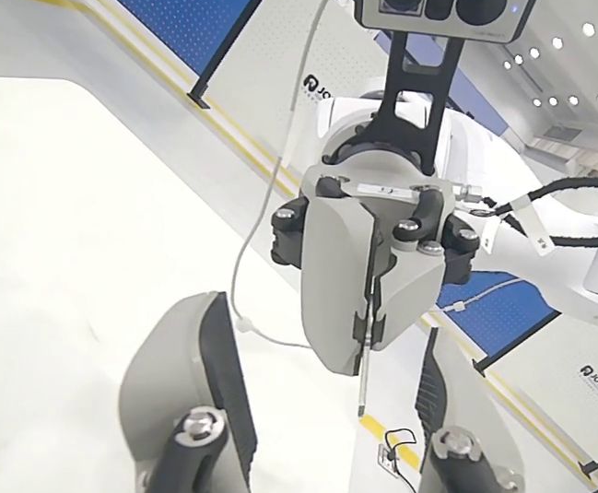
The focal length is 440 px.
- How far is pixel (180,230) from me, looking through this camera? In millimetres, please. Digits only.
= 588
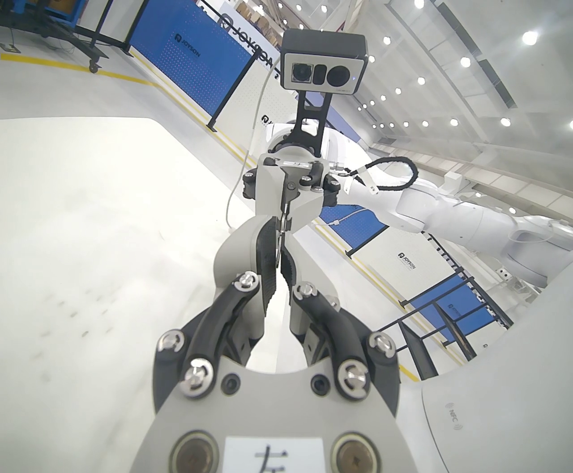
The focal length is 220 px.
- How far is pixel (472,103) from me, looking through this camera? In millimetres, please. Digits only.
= 4692
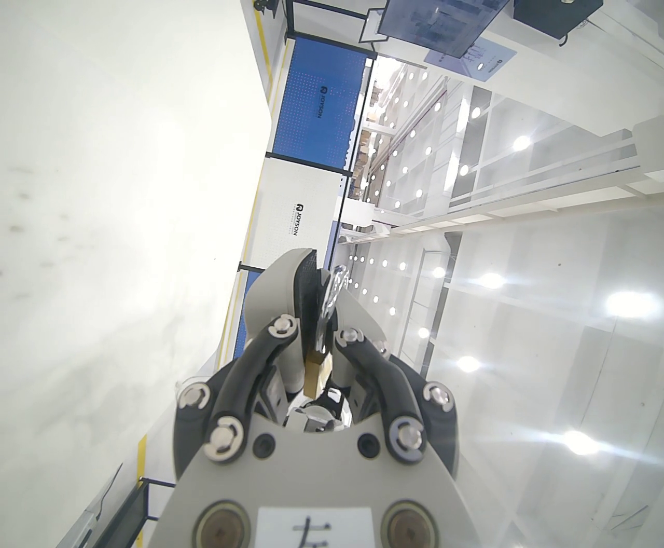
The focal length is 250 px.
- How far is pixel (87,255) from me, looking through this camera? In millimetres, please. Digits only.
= 172
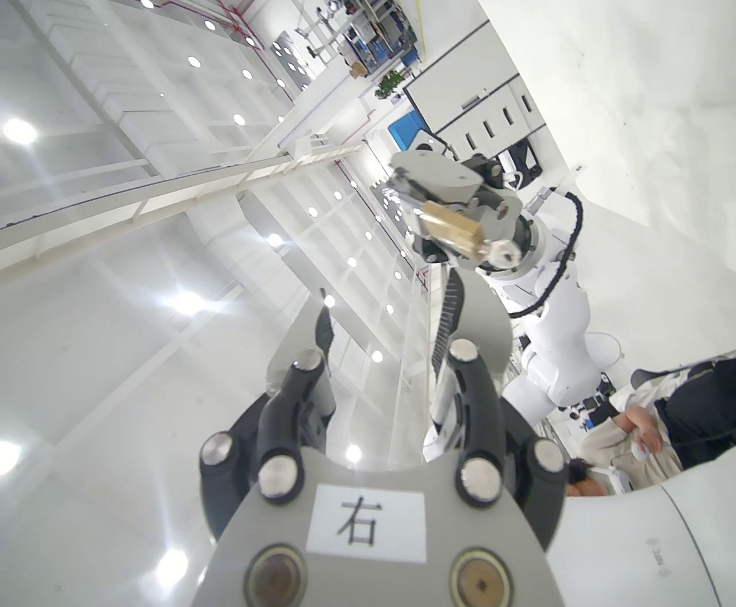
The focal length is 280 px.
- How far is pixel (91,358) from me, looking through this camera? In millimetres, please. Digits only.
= 2680
